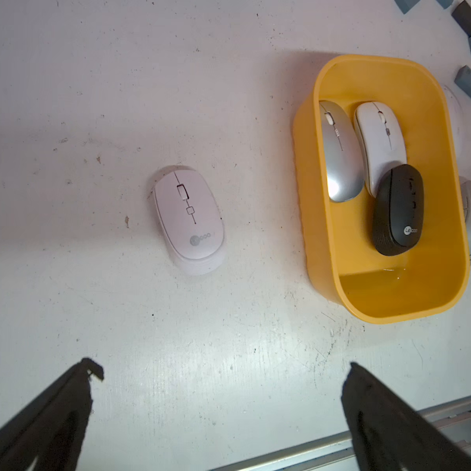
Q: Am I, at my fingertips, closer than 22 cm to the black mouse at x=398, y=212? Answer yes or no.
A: no
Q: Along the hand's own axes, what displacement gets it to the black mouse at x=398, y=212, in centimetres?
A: 20.0 cm right, 2.4 cm down, 20.3 cm forward
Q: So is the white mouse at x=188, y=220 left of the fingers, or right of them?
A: left
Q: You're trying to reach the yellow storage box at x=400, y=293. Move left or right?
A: right
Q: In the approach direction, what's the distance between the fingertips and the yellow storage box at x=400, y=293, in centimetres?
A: 17.2 cm
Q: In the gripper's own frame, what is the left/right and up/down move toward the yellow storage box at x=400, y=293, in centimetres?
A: 20.8 cm right, 10.3 cm down
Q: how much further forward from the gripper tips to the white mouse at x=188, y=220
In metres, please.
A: 0.162 m
